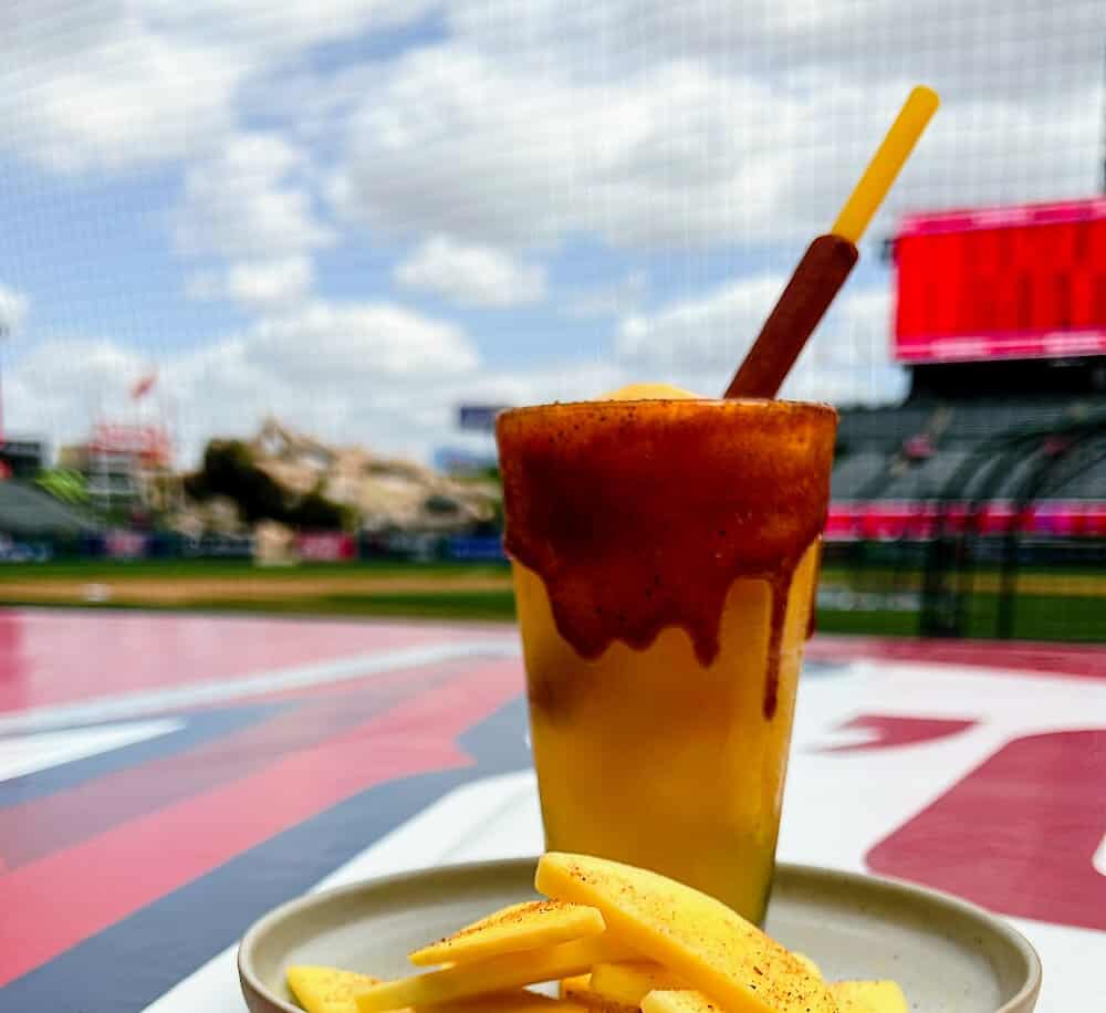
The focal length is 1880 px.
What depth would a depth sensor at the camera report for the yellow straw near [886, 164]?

~0.525 m

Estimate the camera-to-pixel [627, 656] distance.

~0.509 m

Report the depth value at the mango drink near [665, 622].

~0.504 m

